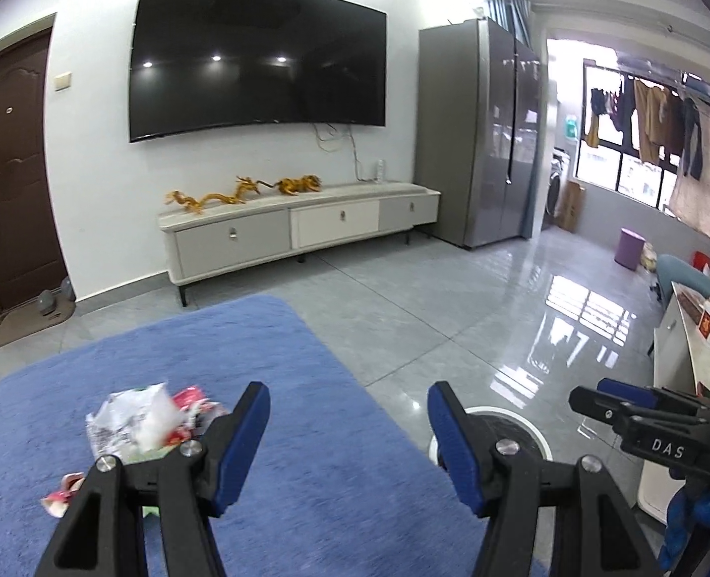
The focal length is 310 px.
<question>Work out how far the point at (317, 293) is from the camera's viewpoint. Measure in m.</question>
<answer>1.515 m.</answer>
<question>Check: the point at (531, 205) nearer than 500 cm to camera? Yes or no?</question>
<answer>Yes.</answer>
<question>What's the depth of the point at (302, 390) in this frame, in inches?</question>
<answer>13.2 in.</answer>
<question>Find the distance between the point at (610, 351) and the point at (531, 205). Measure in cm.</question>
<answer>177.5 cm.</answer>
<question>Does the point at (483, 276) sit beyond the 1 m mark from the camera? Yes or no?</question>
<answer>Yes.</answer>
